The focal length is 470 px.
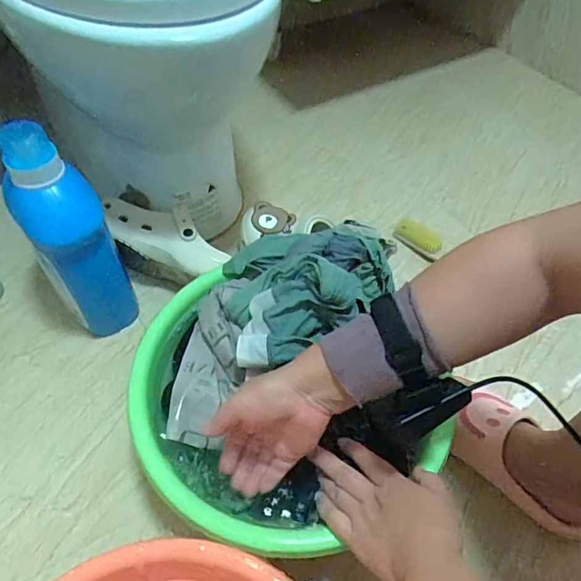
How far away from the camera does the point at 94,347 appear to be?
0.702m

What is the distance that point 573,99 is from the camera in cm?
112.4

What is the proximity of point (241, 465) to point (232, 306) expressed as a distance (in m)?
0.178

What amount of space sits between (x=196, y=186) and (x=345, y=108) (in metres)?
0.510

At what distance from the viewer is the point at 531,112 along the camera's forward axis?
3.676 feet

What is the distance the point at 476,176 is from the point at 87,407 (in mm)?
857

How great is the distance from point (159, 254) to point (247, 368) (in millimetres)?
295

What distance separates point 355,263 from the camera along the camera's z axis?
0.545 meters

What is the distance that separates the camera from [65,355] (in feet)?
2.263

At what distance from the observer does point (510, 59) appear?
1261mm

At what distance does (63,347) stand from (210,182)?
343 millimetres

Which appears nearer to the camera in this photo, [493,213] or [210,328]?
[210,328]

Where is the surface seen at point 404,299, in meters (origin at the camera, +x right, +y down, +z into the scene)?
(0.094, 0.007, 0.389)

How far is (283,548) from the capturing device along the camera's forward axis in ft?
1.435

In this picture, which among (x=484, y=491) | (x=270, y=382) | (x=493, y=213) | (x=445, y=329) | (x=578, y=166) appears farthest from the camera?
(x=578, y=166)

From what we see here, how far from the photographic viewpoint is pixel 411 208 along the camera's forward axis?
0.886 metres

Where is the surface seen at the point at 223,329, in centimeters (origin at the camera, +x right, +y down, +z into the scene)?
(-7.6, 4.5, 54.2)

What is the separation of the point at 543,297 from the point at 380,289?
0.235 meters

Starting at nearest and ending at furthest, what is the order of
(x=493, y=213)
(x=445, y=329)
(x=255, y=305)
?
(x=445, y=329) < (x=255, y=305) < (x=493, y=213)

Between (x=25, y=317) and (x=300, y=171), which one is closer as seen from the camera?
(x=25, y=317)

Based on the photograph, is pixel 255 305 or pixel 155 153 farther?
pixel 155 153

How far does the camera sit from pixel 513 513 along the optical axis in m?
0.602

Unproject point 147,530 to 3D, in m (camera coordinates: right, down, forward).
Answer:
(-0.169, 0.284, 0.555)
